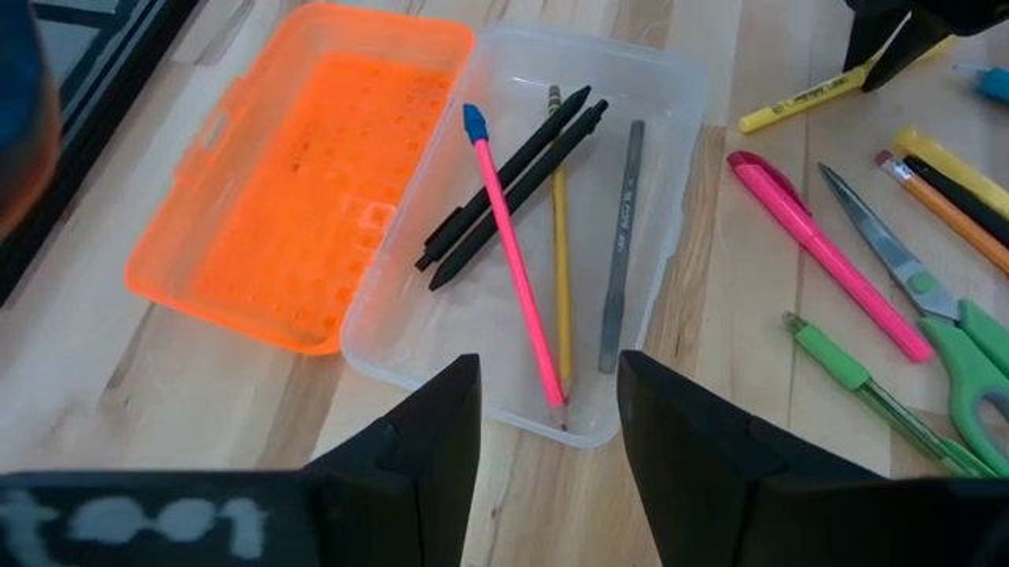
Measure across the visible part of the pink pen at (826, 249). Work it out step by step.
Actual size ≈ 13.9 cm
Opposite edges: (737, 151), (927, 359)
Size in pixels = √((927 − 737)² + (359 − 151)²) = 282 px
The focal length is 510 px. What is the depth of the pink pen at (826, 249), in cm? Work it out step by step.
Distance = focal length × actual size / size in pixels = 510 × 13.9 / 282 = 25.1 cm
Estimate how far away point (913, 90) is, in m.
0.296
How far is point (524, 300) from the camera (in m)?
0.254
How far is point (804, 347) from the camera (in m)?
0.244
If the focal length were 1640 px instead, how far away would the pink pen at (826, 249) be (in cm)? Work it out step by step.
Distance = focal length × actual size / size in pixels = 1640 × 13.9 / 282 = 80.8 cm
